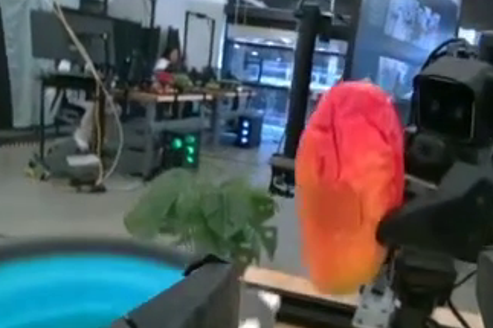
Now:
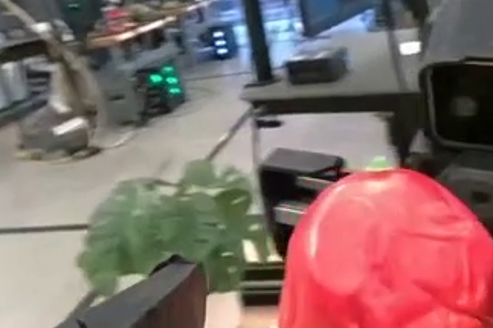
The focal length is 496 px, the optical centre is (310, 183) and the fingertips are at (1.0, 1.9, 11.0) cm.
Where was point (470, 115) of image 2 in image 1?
[436, 110]
